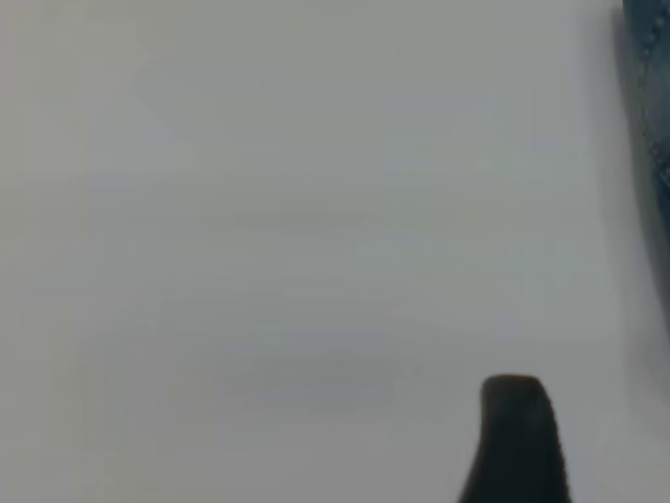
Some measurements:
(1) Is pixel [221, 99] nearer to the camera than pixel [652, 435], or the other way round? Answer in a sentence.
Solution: Between pixel [652, 435] and pixel [221, 99], the lens is nearest to pixel [652, 435].
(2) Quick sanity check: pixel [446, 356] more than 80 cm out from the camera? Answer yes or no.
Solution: No
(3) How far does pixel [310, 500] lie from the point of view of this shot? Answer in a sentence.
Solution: Seen from the camera, pixel [310, 500] lies at a depth of 42 cm.
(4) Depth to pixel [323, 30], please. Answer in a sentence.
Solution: The estimated depth of pixel [323, 30] from the camera is 55 cm.
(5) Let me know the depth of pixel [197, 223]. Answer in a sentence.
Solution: From where the picture was taken, pixel [197, 223] is about 49 cm away.
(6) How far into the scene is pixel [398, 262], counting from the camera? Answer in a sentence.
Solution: The camera depth at pixel [398, 262] is 48 cm.
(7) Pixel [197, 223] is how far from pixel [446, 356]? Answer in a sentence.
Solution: The estimated distance from pixel [197, 223] to pixel [446, 356] is 14 cm.
